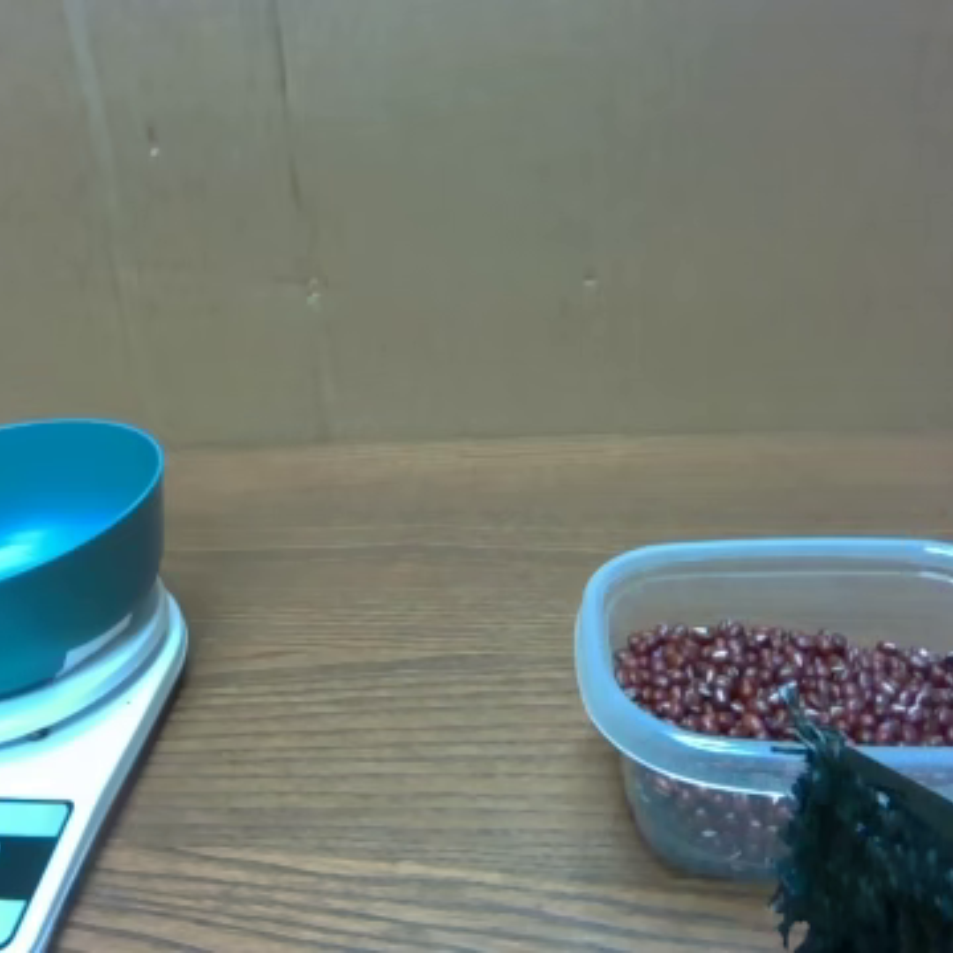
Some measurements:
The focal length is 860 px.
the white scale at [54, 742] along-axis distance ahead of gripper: 194 millimetres.
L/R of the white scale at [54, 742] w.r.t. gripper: Left.
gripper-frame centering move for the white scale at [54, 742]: Left by 134 millimetres and down by 169 millimetres.
